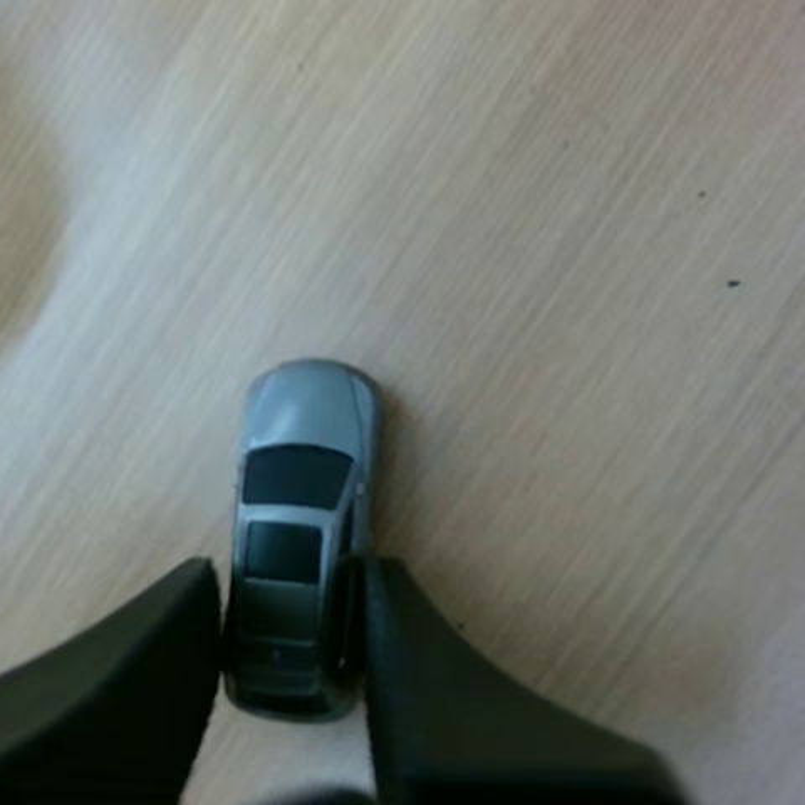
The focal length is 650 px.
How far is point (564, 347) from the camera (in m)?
0.12
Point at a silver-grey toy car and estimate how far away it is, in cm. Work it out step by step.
Pixel: (304, 487)
Endpoints: (287, 716), (317, 360)
Span in pixels = sqrt((317 - 287)^2 + (716 - 360)^2) = 357 px
Actual span: about 6.2 cm
Distance = focal length * actual span / span in pixels = 650 * 6.2 / 357 = 11.3 cm
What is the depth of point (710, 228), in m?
0.12
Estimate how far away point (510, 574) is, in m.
0.12
